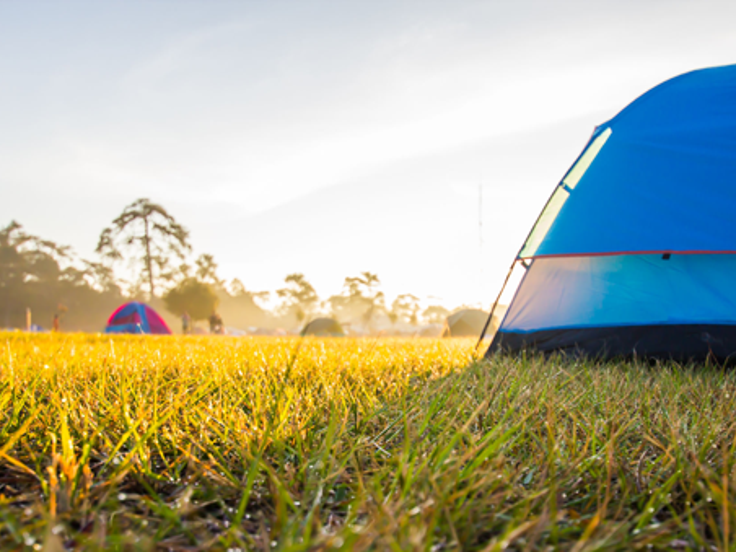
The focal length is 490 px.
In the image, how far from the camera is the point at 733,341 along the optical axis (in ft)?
7.42

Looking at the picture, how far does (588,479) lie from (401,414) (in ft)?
1.59

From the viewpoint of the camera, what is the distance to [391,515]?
1.84 ft

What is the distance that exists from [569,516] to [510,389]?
0.75 metres

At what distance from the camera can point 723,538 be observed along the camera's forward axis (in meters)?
0.54

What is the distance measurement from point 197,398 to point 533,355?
1832mm

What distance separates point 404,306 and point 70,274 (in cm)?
2700

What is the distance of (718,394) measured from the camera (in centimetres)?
143

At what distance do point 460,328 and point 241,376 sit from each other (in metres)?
16.6

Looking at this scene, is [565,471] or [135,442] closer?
[565,471]

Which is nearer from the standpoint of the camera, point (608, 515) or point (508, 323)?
point (608, 515)

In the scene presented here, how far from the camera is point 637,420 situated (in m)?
1.08

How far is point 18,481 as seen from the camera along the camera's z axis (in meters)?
0.85

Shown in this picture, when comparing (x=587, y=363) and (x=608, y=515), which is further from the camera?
(x=587, y=363)

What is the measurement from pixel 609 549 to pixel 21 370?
1812 millimetres

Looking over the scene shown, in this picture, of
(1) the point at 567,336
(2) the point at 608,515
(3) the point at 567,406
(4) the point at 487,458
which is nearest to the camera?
(2) the point at 608,515

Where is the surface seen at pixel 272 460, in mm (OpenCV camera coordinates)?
(-163, 325, 887)

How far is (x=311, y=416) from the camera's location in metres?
1.11

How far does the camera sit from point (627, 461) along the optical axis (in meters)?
0.84

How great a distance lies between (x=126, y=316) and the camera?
46.7ft

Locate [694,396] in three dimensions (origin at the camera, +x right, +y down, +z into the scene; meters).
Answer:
(1.01, 0.37, 1.41)

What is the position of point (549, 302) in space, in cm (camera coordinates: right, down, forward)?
(111, 16, 288)

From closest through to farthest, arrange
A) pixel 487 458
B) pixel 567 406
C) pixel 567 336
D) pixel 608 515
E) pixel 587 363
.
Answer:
pixel 608 515 → pixel 487 458 → pixel 567 406 → pixel 587 363 → pixel 567 336
